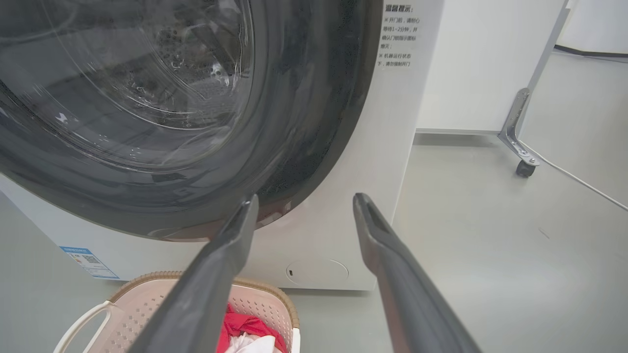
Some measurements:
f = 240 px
Give me the range from the camera to the caster @ [525, 168]. Measure in cm. Tell me briefly. Estimated at 77.8cm.
Give me the range from the camera to point [103, 256]. Measure in cm. Tell me briefly. Estimated at 42.7cm.
Give me the range from the camera to point [341, 240]. Measure in cm. Tell me briefly. Estimated at 37.9cm.
Give me the range from the camera to point [105, 152]. Measure in cm. Tell me briefly. Estimated at 30.2cm.
Give me the range from the camera to point [100, 202]. Measure in cm. Tell me briefly. Estimated at 31.0cm.
Give me the range from the camera to point [389, 162]. Measure in cm. Tell me briefly. Estimated at 28.5cm.
